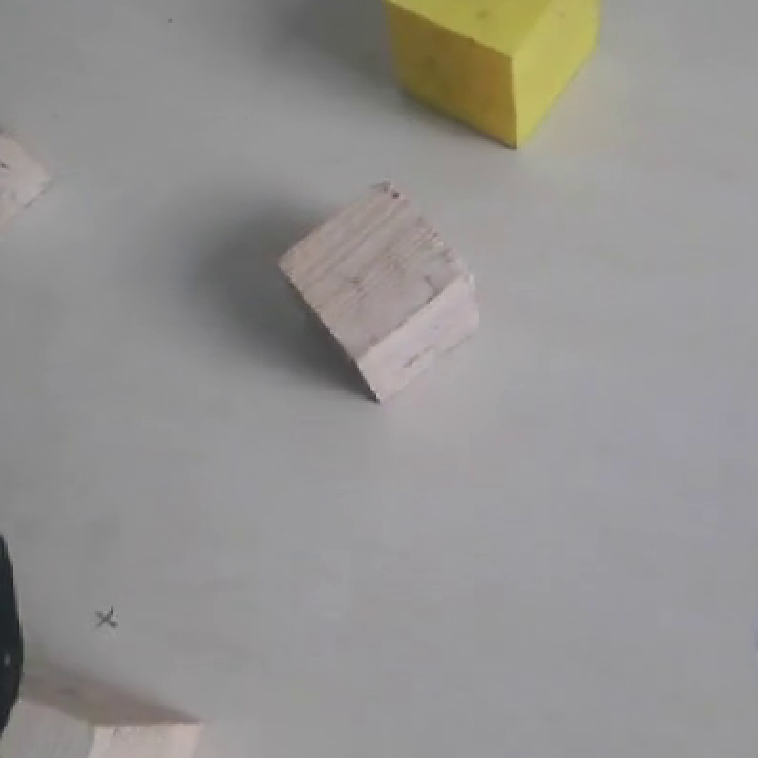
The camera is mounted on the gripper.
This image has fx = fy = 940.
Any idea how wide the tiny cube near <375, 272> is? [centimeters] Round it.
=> 5 cm.
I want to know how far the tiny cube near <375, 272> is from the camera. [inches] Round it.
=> 13 in.
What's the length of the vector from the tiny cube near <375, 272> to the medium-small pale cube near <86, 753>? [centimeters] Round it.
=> 17 cm.
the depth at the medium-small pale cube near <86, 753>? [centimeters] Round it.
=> 25 cm.
